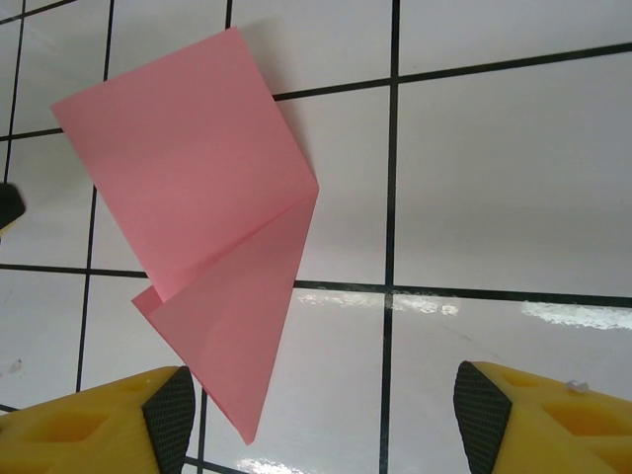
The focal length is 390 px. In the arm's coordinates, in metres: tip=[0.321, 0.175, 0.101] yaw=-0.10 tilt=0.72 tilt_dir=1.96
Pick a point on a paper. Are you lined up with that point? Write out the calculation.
Paper: at (185, 145)
Going straight down, the gripper lands at: (400, 344)
Offset right in the picture: about -0.088 m
Offset up in the picture: about 0.095 m
Picture right, in the arm's axes = (cos(yaw), sin(yaw)) = (cos(-0.10), sin(-0.10)) = (0.995, -0.100)
Picture up, in the arm's axes = (-sin(yaw), cos(yaw)) = (0.100, 0.995)
Move = offset right * picture right + offset up * picture up = -0.088 * (0.995, -0.100) + 0.095 * (0.100, 0.995) = (-0.078, 0.103) m
New position = tip + move = (0.321, 0.175) + (-0.078, 0.103) = (0.243, 0.278) m
Distance to move = sqrt((-0.078)^2 + 0.103^2) = 0.129 m
Lined up (within 0.02 m)? 0.129 >= 0.02, so no
